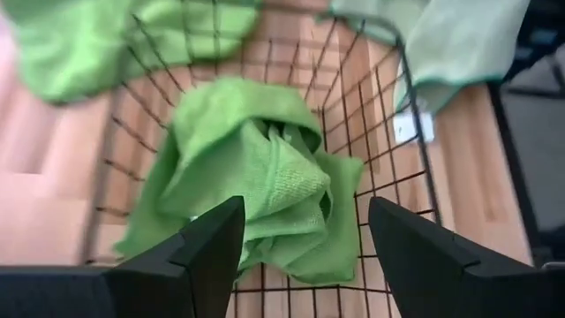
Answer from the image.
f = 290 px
What's the depth of the point at (421, 285) in this frame? Round it. -> 7cm
If you stretched a string from the point at (547, 181) straight to the point at (308, 42), how long would it be? Round it. -> 38cm
Estimate depth: the point at (448, 52). Round it. -> 36cm
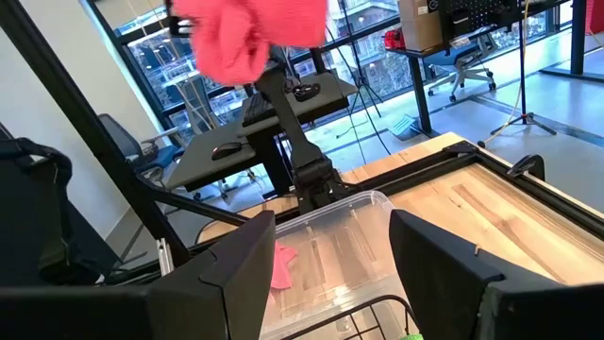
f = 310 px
What's the depth of the point at (82, 32) in this frame? Round it. -> 296cm
If you stretched a string from the point at (82, 32) straight to the point at (372, 198), how long would it be? Round it. -> 366cm
Estimate depth: the point at (562, 92). Round it. -> 261cm
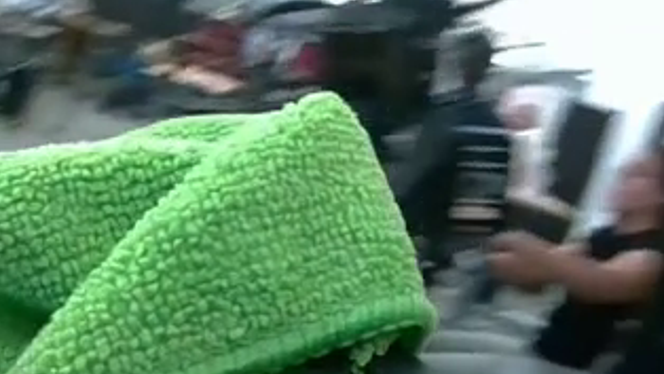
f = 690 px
What's the depth of the point at (37, 26) in this frame? Round it. -> 524cm
If you stretched a string from the point at (174, 358) straight to the point at (37, 26), how long would it be? Round it. -> 576cm
Estimate depth: the point at (362, 231). Round it. -> 11cm
